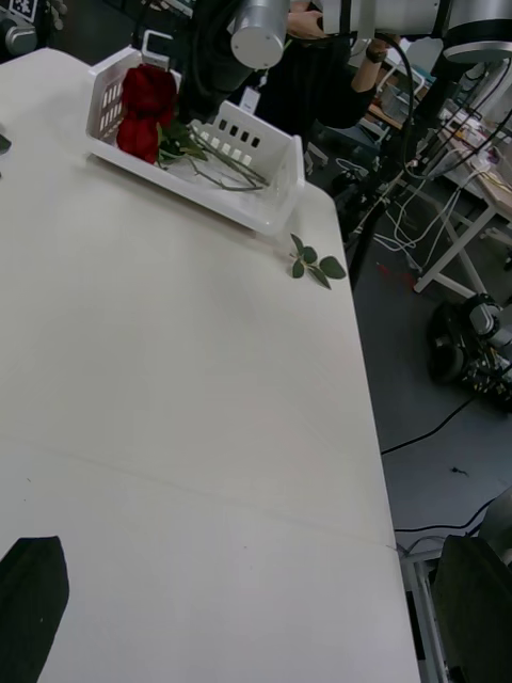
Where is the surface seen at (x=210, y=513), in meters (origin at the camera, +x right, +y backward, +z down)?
(-0.039, -0.378, 0.156)

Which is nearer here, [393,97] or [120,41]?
[393,97]

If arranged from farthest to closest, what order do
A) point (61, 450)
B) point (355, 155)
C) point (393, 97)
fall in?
1. point (355, 155)
2. point (393, 97)
3. point (61, 450)

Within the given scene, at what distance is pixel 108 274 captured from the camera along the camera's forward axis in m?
0.518

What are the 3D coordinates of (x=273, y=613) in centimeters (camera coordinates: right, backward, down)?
(1.7, -34.5, 22.6)

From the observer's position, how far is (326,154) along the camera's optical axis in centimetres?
390.3

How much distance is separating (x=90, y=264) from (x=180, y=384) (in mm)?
197

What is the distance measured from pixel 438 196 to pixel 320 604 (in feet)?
15.467

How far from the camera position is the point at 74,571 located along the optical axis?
11.85 inches

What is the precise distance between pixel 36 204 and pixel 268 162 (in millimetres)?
519

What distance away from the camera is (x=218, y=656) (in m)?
0.307

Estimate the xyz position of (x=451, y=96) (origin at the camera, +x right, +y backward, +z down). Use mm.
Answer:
(404, -844, -501)

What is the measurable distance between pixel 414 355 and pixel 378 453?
6.098 ft

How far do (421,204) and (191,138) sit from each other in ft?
12.865

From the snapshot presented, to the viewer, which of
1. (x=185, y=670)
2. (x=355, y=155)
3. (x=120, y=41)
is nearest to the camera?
(x=185, y=670)

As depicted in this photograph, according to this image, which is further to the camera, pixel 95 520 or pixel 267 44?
pixel 267 44

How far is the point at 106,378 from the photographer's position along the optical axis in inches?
16.53

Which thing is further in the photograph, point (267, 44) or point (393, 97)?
point (393, 97)

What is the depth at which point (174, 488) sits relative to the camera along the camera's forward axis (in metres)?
0.377

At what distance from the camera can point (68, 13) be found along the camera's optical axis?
3.305 m

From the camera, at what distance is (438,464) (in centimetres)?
176.3

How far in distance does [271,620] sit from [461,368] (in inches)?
81.50

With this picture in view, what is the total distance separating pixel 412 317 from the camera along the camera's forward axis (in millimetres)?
2519
